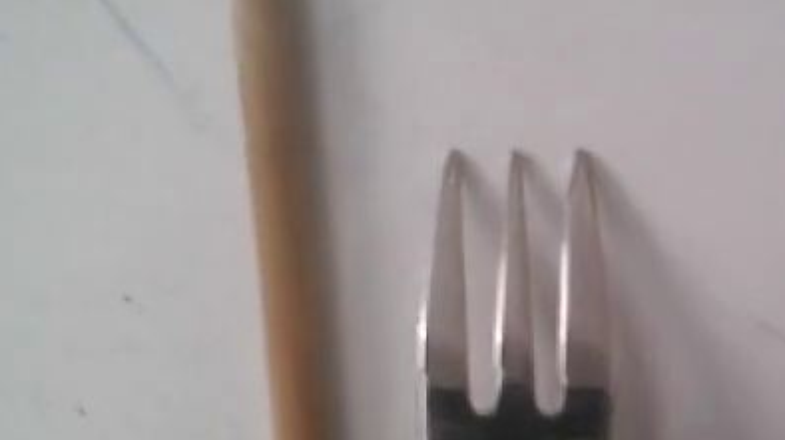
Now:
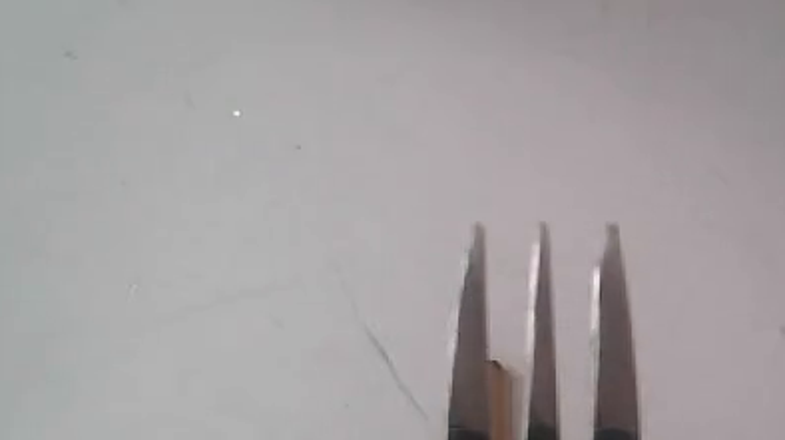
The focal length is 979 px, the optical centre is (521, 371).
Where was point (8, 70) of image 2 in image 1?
out of view
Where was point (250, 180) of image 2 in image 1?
out of view
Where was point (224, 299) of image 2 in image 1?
out of view
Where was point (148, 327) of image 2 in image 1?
out of view
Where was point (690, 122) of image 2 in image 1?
out of view
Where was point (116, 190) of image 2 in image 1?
out of view
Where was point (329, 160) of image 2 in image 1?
out of view
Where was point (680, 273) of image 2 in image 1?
out of view
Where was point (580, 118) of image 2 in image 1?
out of view
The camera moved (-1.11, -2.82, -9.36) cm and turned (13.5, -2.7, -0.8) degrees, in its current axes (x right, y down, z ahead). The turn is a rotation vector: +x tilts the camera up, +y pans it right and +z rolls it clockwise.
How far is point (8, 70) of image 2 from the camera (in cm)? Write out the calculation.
In image 1: out of view, so can't triangulate
Estimated depth ≈ 26.5 cm
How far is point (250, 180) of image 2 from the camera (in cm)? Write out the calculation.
In image 1: out of view, so can't triangulate
Estimated depth ≈ 25.4 cm
